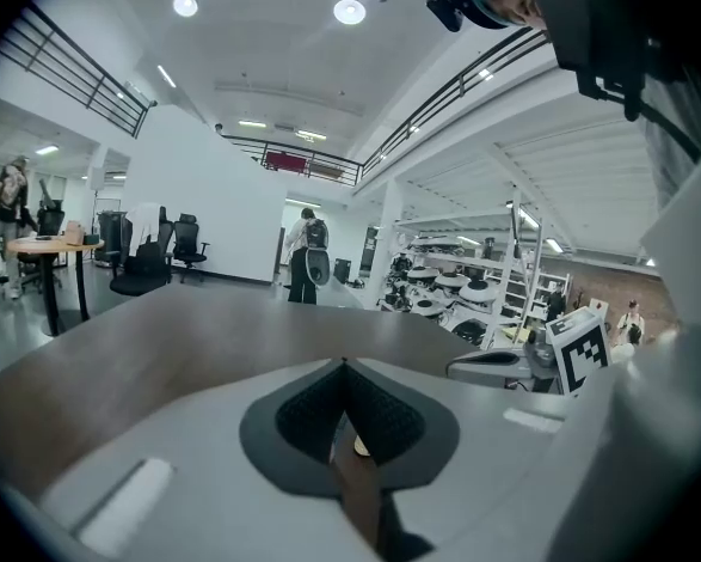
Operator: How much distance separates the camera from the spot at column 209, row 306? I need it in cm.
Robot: The spot at column 209, row 306 sits about 48.5 centimetres away.
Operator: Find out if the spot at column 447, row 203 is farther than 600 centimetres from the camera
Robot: no
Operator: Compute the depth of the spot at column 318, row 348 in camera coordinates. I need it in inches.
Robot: 17.2 inches or so.
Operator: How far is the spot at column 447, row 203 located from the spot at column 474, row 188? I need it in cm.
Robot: Best guess: 103.2 centimetres.
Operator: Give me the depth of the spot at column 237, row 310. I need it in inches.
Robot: The camera is 20.6 inches from the spot at column 237, row 310.
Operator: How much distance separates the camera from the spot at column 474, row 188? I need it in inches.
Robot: Approximately 108.7 inches.
